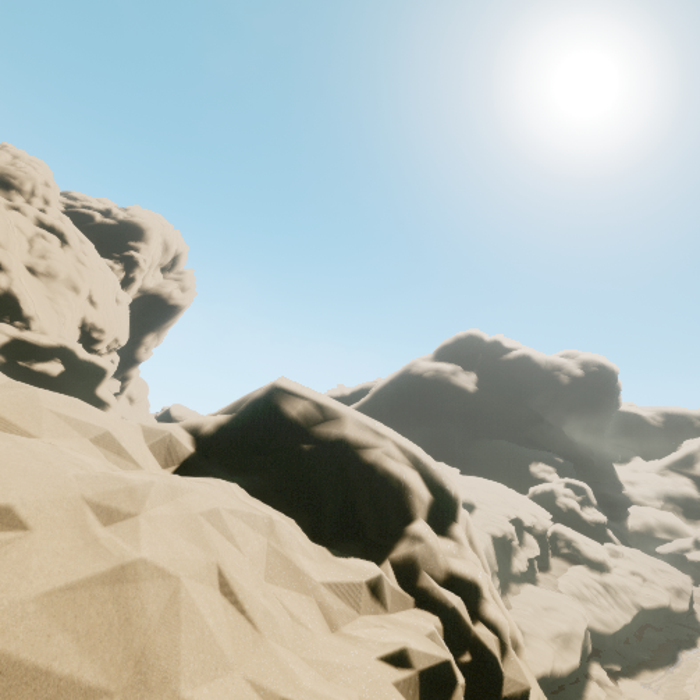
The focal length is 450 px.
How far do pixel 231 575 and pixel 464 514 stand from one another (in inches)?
209

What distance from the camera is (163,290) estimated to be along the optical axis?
75.4 m

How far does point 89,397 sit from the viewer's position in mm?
35516

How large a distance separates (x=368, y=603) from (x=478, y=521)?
116ft

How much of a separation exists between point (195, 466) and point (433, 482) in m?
3.53

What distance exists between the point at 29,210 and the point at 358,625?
55.0 meters

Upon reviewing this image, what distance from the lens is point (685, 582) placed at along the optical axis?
4163cm

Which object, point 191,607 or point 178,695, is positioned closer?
point 178,695

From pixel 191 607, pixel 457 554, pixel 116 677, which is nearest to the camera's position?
pixel 116 677

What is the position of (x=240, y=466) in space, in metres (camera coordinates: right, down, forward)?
(-1.39, 1.50, 5.64)

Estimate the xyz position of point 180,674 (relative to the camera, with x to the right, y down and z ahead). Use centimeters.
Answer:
(-96, 184, 248)

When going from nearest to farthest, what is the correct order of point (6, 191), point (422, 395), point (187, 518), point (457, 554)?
point (187, 518)
point (457, 554)
point (6, 191)
point (422, 395)

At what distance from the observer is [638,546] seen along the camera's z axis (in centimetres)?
6622

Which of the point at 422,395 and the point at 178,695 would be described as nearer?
the point at 178,695

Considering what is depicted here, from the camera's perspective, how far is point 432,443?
66941 mm

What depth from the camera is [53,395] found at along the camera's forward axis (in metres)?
4.17

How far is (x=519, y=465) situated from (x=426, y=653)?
65.2m

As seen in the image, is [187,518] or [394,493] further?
[394,493]

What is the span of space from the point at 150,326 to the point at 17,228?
38.7 meters

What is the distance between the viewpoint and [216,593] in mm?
3094

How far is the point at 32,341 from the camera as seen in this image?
33900 millimetres

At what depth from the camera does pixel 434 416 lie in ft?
242

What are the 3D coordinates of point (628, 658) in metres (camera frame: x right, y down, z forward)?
(21.08, 23.45, 32.92)
